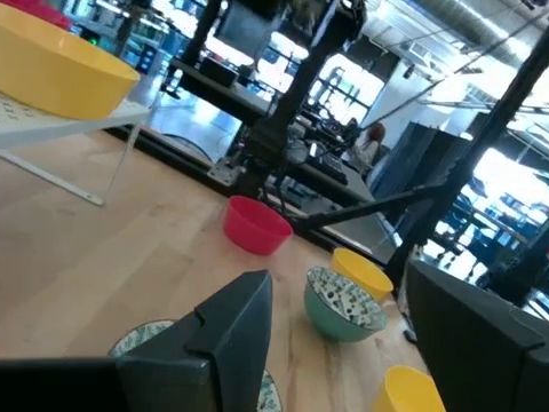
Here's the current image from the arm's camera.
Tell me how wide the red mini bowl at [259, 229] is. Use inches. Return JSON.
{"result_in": 3.9}

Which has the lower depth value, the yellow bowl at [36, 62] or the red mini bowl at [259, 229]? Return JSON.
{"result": "yellow bowl"}

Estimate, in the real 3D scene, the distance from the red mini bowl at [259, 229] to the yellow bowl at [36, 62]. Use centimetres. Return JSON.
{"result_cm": 35.6}

